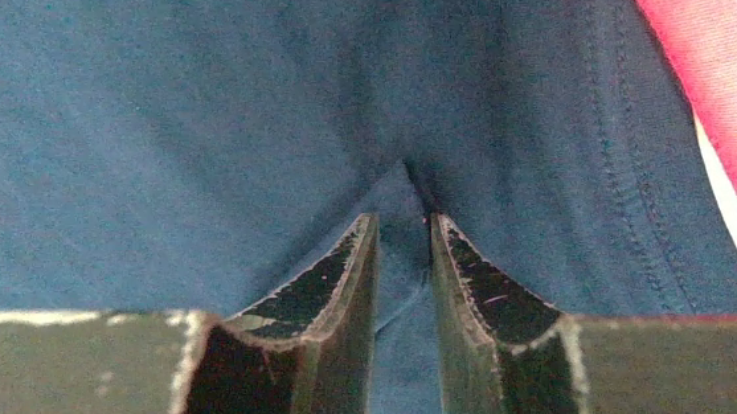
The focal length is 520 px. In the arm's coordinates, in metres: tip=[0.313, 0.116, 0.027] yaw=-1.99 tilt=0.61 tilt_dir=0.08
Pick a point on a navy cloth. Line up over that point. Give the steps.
Navy cloth: pixel (244, 49)
Where the gripper would land: (408, 219)
Offset right in the image: about -0.051 m
Offset up in the image: about 0.047 m
Image right, in the arm's axes = (cos(yaw), sin(yaw)) = (cos(-1.99), sin(-1.99)) = (-0.407, -0.913)
Image up, in the arm's axes = (-sin(yaw), cos(yaw)) = (0.913, -0.407)
Move = offset right * image right + offset up * image up = -0.051 * (-0.407, -0.913) + 0.047 * (0.913, -0.407) = (0.064, 0.027) m
New position = tip + move = (0.313, 0.116) + (0.064, 0.027) = (0.377, 0.143) m
Length of the move = sqrt(0.064^2 + 0.027^2) = 0.069 m
Lined up before the move (within 0.02 m)? 0.069 >= 0.02, so no
